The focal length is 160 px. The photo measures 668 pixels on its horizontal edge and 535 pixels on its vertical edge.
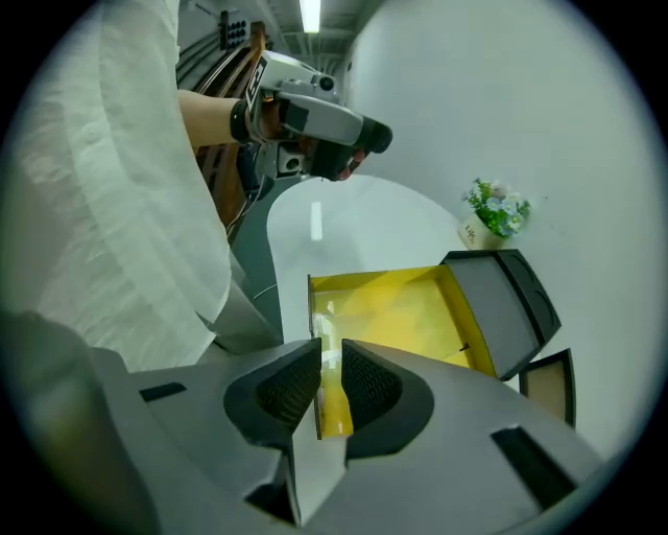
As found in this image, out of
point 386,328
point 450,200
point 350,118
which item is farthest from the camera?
point 450,200

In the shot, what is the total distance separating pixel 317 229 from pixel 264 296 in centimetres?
83.4

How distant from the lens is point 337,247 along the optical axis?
1.052 feet

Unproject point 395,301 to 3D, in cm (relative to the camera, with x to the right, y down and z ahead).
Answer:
(10.1, 6.0, 24.8)

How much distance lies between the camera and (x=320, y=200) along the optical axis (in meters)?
0.432

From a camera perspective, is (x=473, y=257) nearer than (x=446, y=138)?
Yes

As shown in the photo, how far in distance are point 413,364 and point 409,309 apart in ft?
0.622

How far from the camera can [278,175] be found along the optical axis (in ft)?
0.563

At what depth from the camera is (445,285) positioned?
0.805 feet

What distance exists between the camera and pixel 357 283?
25.3 centimetres

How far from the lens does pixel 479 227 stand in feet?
0.997

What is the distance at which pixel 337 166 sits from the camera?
0.160m

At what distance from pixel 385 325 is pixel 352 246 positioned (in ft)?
0.556

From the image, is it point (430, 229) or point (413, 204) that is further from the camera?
point (413, 204)

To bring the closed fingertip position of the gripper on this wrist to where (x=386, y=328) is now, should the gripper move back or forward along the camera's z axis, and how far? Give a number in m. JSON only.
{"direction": "forward", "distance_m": 0.116}

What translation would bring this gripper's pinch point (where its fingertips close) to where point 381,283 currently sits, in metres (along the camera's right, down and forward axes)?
(0.087, -0.021, 0.152)

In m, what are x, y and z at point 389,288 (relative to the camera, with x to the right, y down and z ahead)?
(0.097, 0.041, 0.262)

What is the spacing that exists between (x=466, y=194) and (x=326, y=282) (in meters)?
0.432

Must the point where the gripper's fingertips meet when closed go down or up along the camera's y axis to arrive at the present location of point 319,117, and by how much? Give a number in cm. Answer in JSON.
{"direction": "up", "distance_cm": 17.5}

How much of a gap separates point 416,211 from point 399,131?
2.365ft

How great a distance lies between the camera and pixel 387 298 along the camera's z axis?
252 millimetres

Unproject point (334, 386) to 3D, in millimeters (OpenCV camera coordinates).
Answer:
(1, 159, 178)

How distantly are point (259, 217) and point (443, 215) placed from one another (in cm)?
154.5

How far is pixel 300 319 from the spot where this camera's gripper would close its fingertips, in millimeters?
132

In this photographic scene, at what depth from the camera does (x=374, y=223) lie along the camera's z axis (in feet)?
1.243

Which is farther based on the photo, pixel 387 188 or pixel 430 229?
pixel 387 188

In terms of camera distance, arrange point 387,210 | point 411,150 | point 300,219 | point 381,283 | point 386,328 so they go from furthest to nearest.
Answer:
point 411,150
point 387,210
point 300,219
point 381,283
point 386,328
